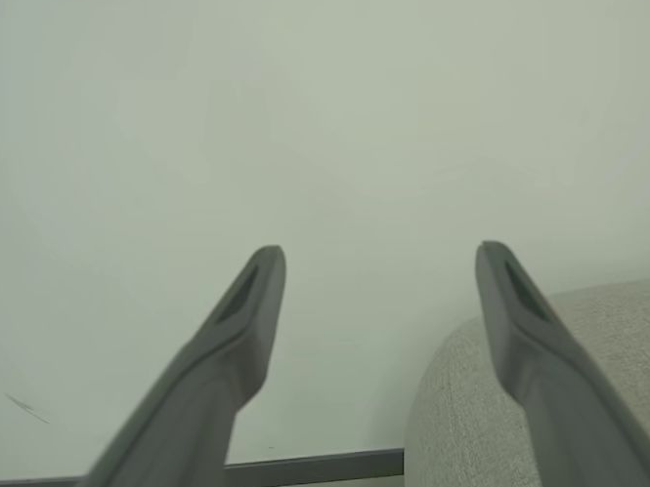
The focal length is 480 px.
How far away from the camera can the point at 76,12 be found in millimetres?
364

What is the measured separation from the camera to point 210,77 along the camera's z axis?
381mm

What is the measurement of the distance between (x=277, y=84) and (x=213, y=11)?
0.07 meters

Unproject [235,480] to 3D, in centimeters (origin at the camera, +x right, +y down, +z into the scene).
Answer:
(-11.5, 30.5, 62.9)

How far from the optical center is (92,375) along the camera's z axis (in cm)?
55.3

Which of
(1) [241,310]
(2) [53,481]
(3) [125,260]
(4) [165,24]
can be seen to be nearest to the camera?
(1) [241,310]

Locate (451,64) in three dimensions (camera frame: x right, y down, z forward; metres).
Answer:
(0.096, -0.136, 0.362)

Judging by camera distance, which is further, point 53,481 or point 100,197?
point 53,481

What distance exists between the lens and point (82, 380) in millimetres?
559

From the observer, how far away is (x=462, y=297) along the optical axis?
18.52 inches

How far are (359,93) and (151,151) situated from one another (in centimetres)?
18.0

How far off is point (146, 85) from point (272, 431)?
1.347 ft

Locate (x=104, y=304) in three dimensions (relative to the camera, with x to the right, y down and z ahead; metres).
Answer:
(-0.222, 0.062, 0.501)

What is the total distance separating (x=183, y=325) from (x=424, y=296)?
248 mm

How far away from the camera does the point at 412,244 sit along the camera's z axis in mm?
444

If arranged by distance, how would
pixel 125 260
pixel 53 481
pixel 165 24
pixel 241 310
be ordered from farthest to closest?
pixel 53 481, pixel 125 260, pixel 165 24, pixel 241 310

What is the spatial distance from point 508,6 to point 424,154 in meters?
0.12

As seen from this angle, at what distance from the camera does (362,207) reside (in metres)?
0.43

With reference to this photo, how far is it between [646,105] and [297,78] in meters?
0.28

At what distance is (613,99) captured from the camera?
0.36 metres

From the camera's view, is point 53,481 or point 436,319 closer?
point 436,319

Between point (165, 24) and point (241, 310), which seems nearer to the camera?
point (241, 310)

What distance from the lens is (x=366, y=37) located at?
35.7 cm
